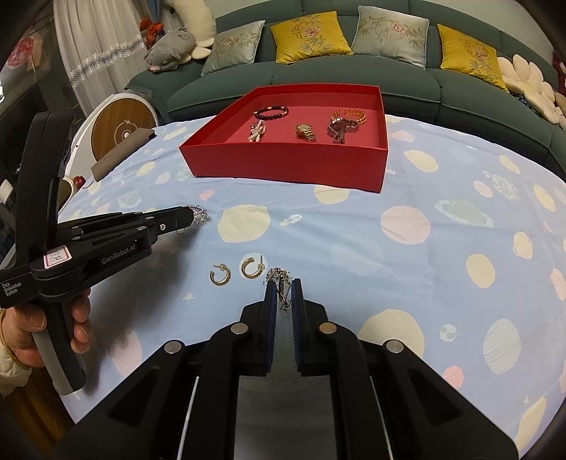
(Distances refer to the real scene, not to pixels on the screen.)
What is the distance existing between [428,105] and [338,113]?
0.606 meters

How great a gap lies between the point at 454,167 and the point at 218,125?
0.341m

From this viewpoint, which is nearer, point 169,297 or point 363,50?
point 169,297

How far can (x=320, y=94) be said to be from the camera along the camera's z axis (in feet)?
1.121

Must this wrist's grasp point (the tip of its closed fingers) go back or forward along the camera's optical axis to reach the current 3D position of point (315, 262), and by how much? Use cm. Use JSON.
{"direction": "forward", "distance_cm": 3.5}

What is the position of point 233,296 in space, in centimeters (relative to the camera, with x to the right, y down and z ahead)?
(-3.8, 5.1, 15.7)

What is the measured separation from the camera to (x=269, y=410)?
100mm

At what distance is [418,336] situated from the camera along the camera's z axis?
111 mm

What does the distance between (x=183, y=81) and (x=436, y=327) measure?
1569 mm

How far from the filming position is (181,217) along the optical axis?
0.176 meters

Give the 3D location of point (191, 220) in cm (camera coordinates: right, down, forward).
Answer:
(-8.5, -0.8, 18.9)

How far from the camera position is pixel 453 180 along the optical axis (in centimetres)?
19.2

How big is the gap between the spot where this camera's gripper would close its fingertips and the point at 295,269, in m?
0.036

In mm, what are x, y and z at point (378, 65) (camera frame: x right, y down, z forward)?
(404, -696, 661)

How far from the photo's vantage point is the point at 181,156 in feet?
1.094

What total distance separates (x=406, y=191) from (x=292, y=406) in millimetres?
210

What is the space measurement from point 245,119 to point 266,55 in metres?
1.112

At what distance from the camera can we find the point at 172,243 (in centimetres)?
20.4

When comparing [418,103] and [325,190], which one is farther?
[418,103]

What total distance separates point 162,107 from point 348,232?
4.562 ft

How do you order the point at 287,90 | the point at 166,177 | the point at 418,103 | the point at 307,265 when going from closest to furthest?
the point at 307,265
the point at 166,177
the point at 287,90
the point at 418,103

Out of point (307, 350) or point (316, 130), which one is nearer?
point (307, 350)

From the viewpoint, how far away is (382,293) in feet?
0.451

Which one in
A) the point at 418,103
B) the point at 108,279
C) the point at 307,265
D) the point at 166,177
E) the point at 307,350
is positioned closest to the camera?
the point at 307,350

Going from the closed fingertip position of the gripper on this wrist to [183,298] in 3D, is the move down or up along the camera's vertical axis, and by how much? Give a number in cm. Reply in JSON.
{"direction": "down", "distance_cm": 2.1}

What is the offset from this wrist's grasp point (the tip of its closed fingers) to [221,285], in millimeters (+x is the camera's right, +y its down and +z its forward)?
(-50, 8, 36)

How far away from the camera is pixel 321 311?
3.52 inches
